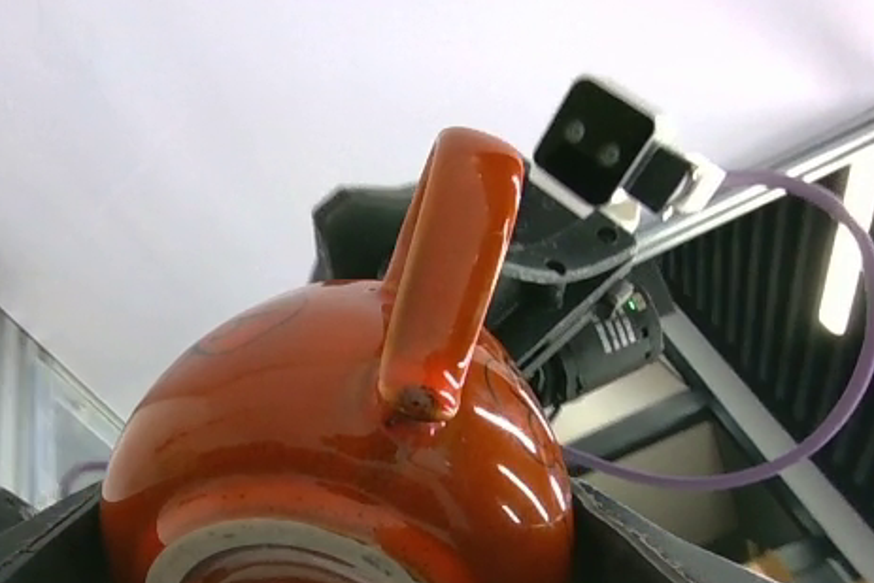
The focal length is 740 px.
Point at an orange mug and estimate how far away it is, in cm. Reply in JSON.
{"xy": [340, 495], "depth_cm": 9.6}
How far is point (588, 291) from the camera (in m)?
0.269
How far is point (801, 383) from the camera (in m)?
3.678
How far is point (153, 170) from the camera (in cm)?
63.2
